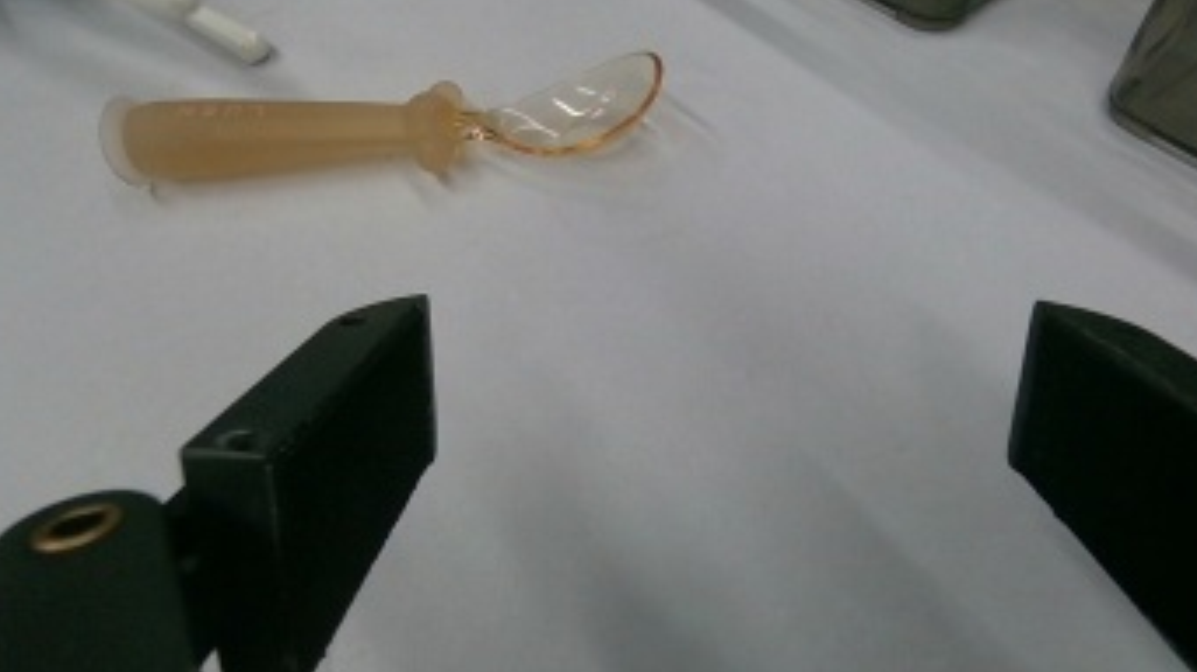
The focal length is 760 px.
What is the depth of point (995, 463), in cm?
13.0
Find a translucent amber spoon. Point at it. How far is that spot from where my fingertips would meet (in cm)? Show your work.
Where the fingertips would meet: at (706, 338), depth ≈ 11.2 cm
Translucent amber spoon: at (190, 138), depth ≈ 17.4 cm
Forward = object depth − fingertip depth = 17.4 − 11.2 = 6.2 cm
Right of the fingertips ≈ -11.4 cm
Down from the fingertips ≈ -4.1 cm
Distance = √(forward² + right² + down²) = √(6.2² + (-11.4)² + (-4.1)²) = 13.6 cm
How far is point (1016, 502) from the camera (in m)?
0.13
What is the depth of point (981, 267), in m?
0.15
